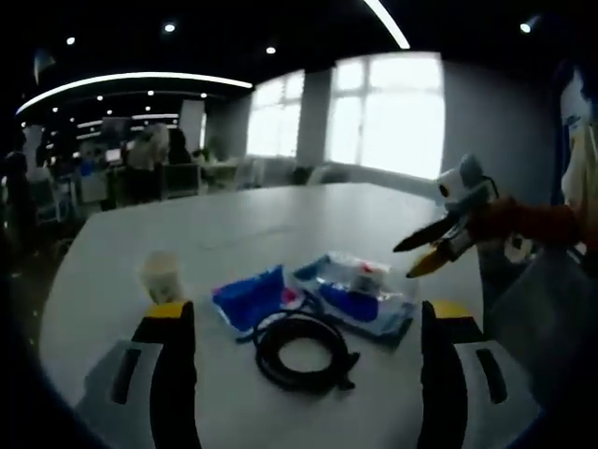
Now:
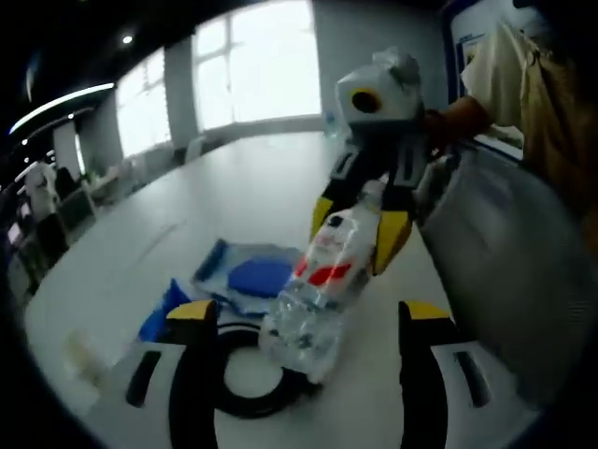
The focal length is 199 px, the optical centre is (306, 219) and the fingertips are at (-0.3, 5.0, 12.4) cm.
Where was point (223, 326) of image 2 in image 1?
[298, 313]
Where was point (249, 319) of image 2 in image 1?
[324, 317]
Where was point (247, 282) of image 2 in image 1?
[333, 293]
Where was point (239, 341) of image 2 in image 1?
[309, 333]
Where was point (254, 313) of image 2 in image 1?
[332, 317]
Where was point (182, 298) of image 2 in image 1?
[278, 282]
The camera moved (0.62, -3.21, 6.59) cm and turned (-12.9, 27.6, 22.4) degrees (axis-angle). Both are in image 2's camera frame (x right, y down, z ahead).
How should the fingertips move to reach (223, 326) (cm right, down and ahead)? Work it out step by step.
Same point in image 1: (298, 313)
Lens distortion: too large to triangulate
Depth by eye ≈ 18.3 cm
Right of the camera ≈ -9.2 cm
Down from the camera ≈ 11.9 cm
From the fingertips = (right, down, depth) − fingertips = (-9.2, 11.9, 18.3) − (-0.3, 5.0, 12.4) = (-8.9, 6.9, 5.9) cm
Between the fingers? no
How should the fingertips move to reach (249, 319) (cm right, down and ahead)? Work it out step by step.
Same point in image 1: (324, 317)
Lens distortion: too large to triangulate
Depth by eye ≈ 21.1 cm
Right of the camera ≈ -7.0 cm
Down from the camera ≈ 12.0 cm
From the fingertips = (right, down, depth) − fingertips = (-7.0, 12.0, 21.1) − (-0.3, 5.0, 12.4) = (-6.7, 7.0, 8.7) cm
Between the fingers? no
